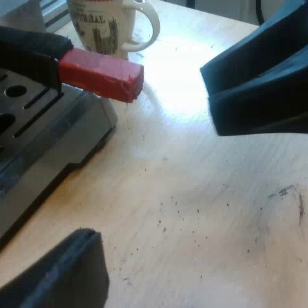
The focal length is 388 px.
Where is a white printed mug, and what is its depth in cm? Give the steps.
Pixel: (110, 26)
Endpoints: (76, 29), (159, 29)
Apparent size = 159 - 76 = 83 px
Physical size ≈ 9.3 cm
Depth = focal length * physical size / apparent size = 388 * 9.3 / 83 = 43.5 cm
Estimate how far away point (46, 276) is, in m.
0.089
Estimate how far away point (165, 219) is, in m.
0.337
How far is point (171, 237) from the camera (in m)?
0.324
